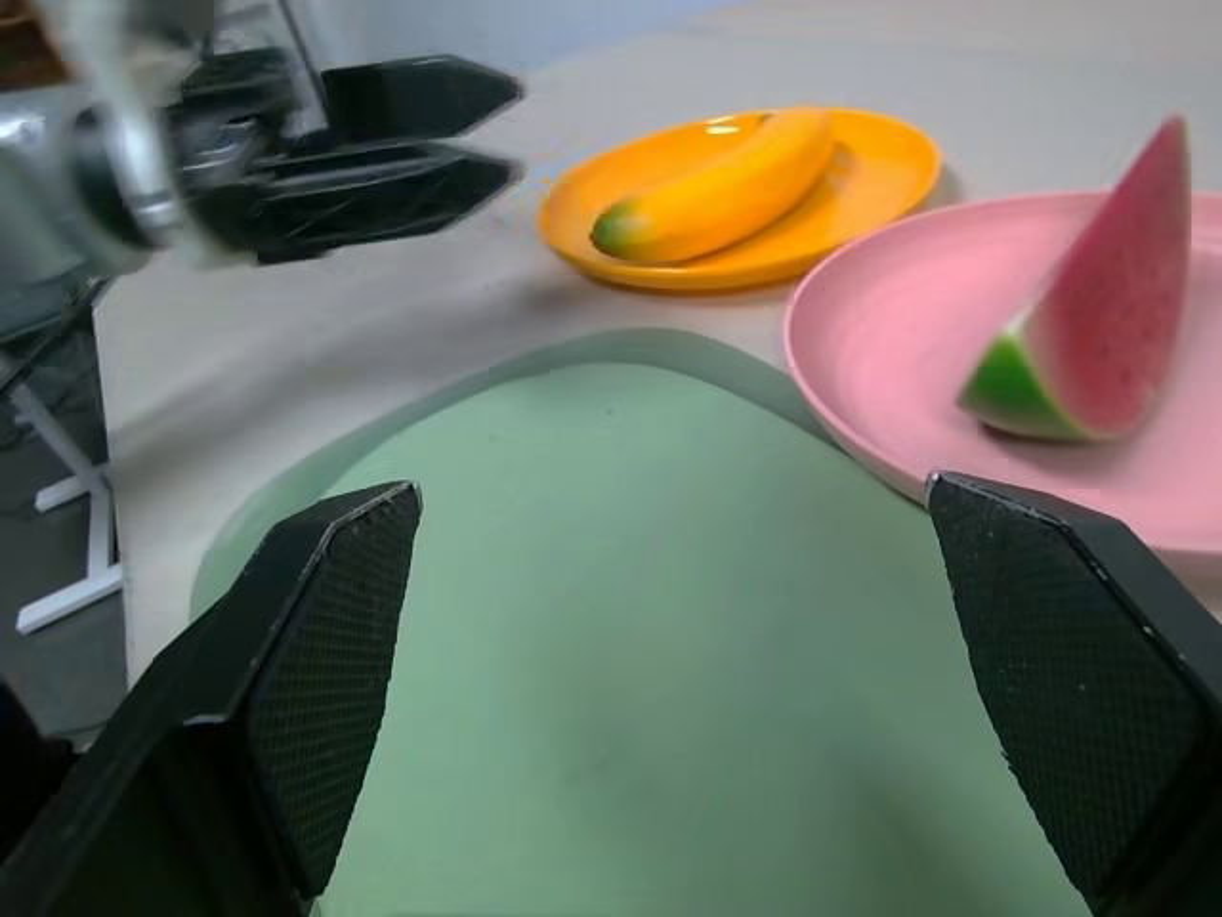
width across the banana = 3.8 centimetres.
